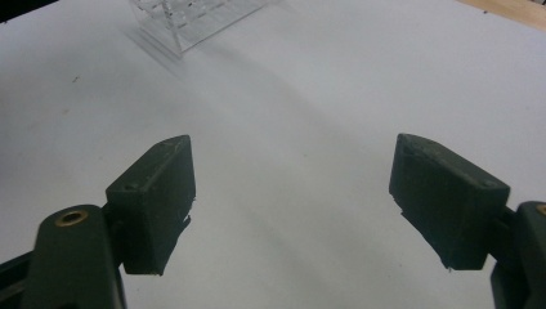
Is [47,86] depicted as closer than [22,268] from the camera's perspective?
No

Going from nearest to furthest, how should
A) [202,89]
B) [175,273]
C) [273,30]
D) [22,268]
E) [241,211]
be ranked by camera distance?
[22,268] < [175,273] < [241,211] < [202,89] < [273,30]

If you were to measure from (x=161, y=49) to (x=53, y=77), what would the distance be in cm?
10.6

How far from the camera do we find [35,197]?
0.664ft

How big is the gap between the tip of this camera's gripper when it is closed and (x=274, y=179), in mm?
95

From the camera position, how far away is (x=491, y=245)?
73mm

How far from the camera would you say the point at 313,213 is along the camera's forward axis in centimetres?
19.2

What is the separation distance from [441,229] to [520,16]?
413 mm

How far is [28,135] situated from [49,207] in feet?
0.258

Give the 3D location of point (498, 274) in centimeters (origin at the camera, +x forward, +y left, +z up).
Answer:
(6.9, -5.6, -3.0)

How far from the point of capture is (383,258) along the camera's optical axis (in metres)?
0.175

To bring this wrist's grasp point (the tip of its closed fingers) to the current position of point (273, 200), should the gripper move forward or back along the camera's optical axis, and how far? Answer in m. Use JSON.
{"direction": "forward", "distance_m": 0.086}

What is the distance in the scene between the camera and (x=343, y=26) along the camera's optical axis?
0.305 metres

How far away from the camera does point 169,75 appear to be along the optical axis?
10.56 inches

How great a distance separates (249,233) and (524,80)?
0.927ft

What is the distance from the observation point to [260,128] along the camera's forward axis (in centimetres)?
23.2

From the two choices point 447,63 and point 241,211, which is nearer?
point 241,211

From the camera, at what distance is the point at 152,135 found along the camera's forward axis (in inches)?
9.05

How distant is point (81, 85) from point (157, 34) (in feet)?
0.310

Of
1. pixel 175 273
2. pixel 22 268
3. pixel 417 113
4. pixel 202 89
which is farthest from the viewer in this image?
pixel 202 89

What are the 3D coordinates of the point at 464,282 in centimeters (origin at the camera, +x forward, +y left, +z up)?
(16.7, -11.5, -7.7)

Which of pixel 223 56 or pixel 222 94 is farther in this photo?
pixel 223 56

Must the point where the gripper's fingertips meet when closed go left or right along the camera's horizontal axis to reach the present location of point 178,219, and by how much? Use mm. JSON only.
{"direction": "left", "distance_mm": 38}

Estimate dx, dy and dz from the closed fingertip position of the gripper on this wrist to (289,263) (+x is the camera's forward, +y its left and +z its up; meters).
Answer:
(0.063, -0.001, -0.062)

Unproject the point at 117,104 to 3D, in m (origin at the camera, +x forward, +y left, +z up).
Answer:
(0.249, 0.139, 0.044)

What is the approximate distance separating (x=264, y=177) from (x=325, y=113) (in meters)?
0.079

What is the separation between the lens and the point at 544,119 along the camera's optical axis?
9.09 inches
